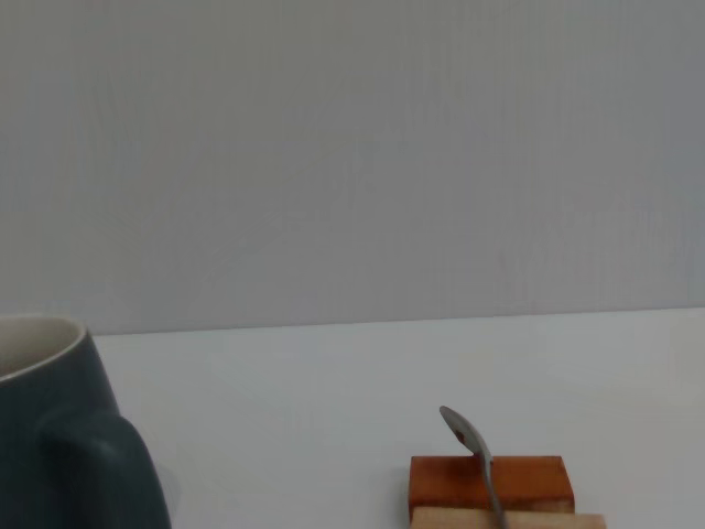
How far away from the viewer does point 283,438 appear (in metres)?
0.34

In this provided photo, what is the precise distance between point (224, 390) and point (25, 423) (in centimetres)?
19.1

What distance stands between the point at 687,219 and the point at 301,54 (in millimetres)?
285

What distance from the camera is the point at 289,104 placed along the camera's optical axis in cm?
44.0

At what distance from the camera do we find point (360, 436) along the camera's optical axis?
334 mm

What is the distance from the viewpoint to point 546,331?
1.492 ft

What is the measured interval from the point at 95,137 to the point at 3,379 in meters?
0.28

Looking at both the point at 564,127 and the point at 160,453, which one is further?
the point at 564,127

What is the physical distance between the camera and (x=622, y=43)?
427 millimetres

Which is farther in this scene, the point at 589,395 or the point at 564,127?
the point at 564,127

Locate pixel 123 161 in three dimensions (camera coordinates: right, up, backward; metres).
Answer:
(-0.160, 0.071, -0.454)

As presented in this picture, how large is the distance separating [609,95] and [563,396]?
0.20 meters

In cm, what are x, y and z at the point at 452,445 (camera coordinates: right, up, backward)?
(4.4, -8.7, -32.2)

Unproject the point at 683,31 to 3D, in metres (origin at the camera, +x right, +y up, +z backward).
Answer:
(0.204, 0.148, -0.424)

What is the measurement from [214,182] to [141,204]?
54mm

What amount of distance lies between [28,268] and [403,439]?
31.2cm

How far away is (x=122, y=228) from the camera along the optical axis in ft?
1.54

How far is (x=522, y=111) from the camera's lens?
44.1cm

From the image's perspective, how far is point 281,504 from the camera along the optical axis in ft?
0.94

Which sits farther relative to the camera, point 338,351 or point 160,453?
point 338,351

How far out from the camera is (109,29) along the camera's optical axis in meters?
0.42
